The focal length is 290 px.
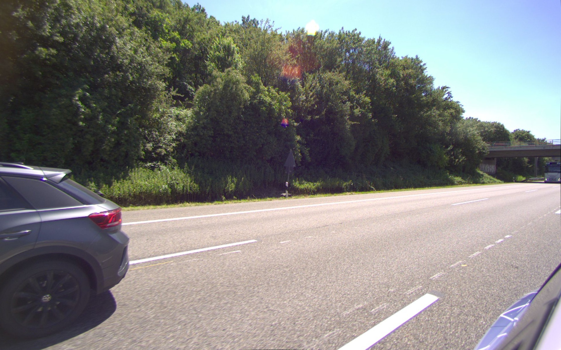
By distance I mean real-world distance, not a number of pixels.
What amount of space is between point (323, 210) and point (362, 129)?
20.1 meters

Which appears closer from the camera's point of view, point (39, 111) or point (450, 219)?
point (450, 219)

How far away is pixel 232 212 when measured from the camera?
34.2 feet

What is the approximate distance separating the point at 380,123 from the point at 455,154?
69.1 feet

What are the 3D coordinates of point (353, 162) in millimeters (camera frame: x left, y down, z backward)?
(-7116, -848, -26707)

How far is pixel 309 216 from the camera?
31.4 ft

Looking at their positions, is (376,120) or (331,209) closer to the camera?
(331,209)

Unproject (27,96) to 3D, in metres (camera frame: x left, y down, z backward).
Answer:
(11.04, -3.21, -12.82)

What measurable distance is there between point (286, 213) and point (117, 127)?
9.77 metres

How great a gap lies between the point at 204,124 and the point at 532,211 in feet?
52.5

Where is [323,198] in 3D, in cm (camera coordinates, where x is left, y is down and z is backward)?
(-264, 143, -1637)

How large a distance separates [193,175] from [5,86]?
8.56m

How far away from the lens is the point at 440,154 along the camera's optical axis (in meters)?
39.8

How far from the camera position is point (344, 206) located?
1227 centimetres

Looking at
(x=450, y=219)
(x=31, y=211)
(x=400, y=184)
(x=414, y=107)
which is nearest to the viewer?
(x=31, y=211)

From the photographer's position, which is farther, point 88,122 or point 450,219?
point 88,122

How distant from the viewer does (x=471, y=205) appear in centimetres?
1329

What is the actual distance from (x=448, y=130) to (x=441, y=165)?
10844 millimetres

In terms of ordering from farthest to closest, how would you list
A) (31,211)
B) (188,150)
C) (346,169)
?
1. (346,169)
2. (188,150)
3. (31,211)

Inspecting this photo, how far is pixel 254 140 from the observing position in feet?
63.3

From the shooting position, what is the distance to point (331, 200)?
15167 millimetres

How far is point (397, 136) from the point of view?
3508 cm

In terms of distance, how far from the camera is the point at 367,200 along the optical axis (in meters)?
15.4
